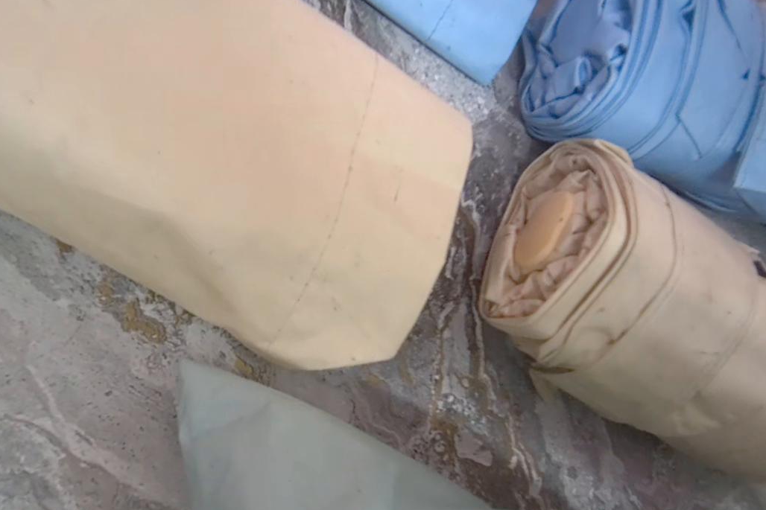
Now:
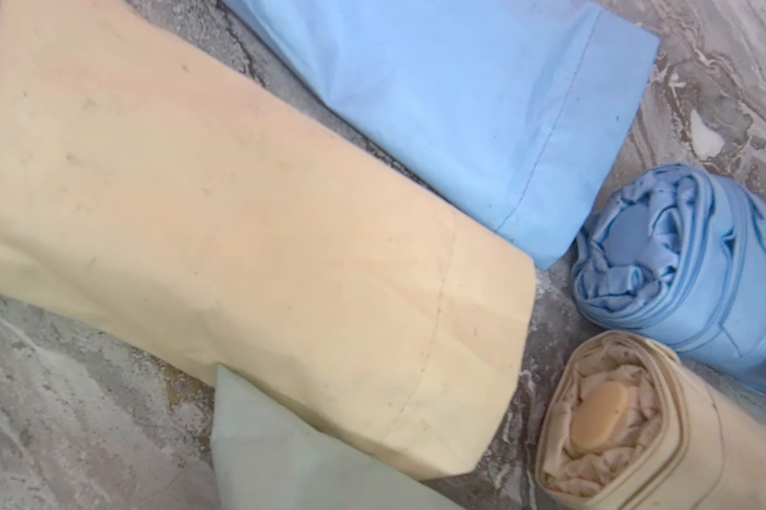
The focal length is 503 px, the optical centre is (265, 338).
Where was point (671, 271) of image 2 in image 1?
[621, 52]
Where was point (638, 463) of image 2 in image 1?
[581, 267]
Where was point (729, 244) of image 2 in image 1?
[688, 17]
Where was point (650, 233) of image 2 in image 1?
[600, 13]
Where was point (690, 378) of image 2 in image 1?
[642, 178]
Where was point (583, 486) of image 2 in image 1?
[526, 305]
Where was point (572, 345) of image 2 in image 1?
[520, 170]
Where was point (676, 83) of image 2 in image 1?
out of view
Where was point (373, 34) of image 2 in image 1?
out of view
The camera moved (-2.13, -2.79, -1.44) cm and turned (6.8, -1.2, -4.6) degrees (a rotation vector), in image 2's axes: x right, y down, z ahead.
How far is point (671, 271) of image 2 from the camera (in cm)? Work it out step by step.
In image 1: (621, 52)
Lens distortion: small, but non-square pixels can throw off triangulation
Estimated depth: about 15.5 cm
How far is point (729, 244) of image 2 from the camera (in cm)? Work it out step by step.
In image 1: (688, 17)
Lens distortion: small, but non-square pixels can throw off triangulation
Estimated depth: about 15.6 cm
